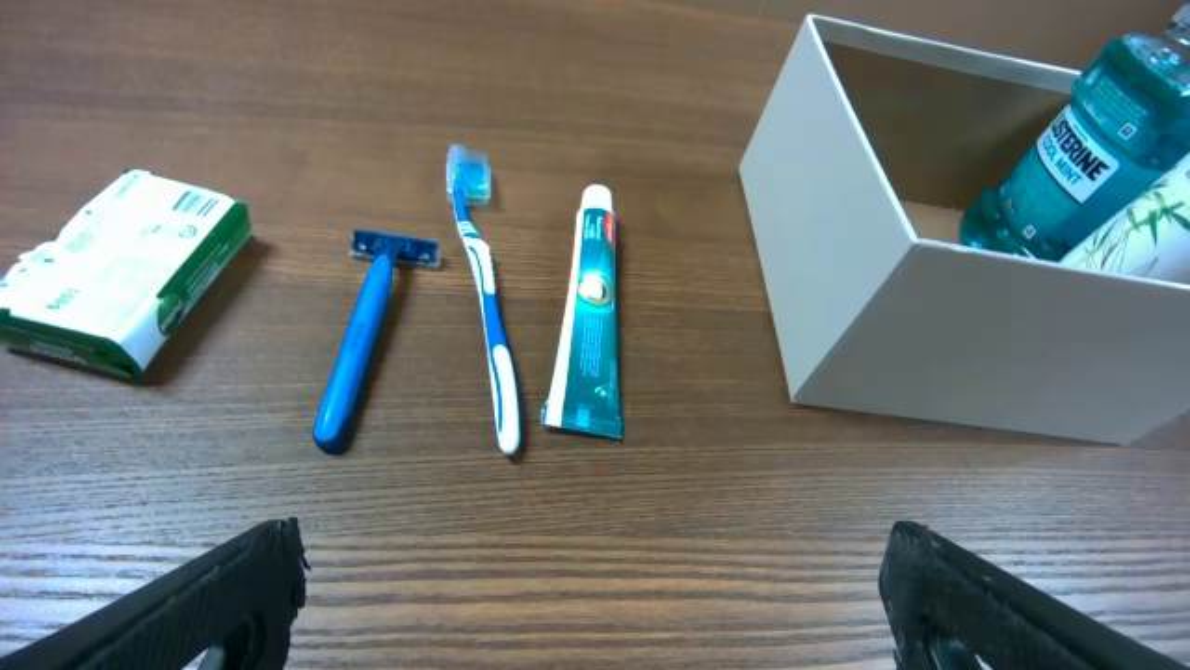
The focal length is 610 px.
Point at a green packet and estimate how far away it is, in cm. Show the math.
Pixel: (101, 291)
Endpoints: (49, 356), (183, 184)
Size in pixels = √((183 - 49)² + (356 - 184)²) = 218 px
True size ≈ 8.6 cm
Distance from the camera = focal length × true size / size in pixels = 610 × 8.6 / 218 = 24.1 cm
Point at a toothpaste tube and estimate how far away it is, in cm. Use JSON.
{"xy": [581, 408], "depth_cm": 25.3}
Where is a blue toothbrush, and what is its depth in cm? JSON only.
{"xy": [469, 174], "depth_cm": 33.1}
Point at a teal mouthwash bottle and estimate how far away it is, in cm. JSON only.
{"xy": [1112, 140], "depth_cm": 29.0}
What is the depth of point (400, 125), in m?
0.366
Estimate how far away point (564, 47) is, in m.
0.467
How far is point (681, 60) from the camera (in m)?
0.488
